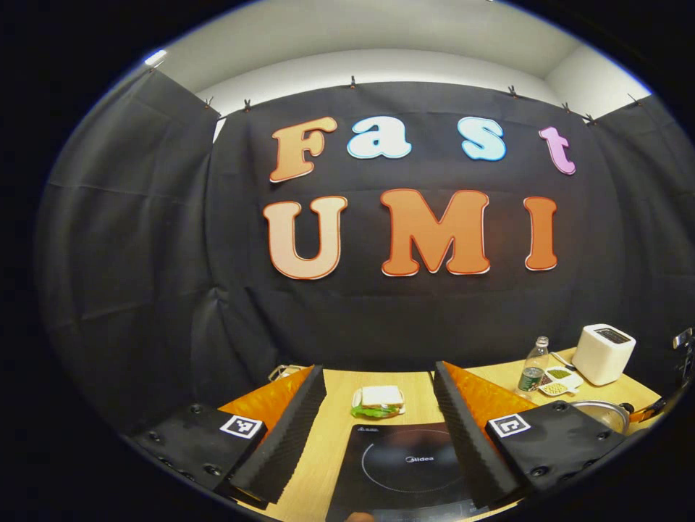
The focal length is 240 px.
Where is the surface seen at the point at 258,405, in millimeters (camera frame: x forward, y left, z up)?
(89, 47, -81)

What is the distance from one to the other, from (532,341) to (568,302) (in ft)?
0.806

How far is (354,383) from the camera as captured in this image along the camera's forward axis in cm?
63.5

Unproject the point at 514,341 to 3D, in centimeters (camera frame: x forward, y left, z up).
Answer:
(66.2, -62.6, -35.4)

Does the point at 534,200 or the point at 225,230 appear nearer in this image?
the point at 534,200

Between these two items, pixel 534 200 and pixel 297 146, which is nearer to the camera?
pixel 534 200

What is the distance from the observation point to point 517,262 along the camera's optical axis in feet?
2.147

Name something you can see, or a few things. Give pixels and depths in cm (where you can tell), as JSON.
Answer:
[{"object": "cooktop", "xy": [410, 464]}, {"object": "sandwich", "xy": [378, 401], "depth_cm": 47.2}]

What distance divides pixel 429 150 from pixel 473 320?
2.328 feet

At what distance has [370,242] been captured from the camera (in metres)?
0.762

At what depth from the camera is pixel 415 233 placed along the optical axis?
2.366 feet

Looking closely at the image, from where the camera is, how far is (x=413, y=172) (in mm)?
722

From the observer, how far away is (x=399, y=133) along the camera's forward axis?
2.380ft

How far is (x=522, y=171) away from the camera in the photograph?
2.043ft

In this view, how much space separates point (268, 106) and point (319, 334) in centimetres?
118.7

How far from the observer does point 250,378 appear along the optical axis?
0.853 m

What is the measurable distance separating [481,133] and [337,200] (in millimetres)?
636
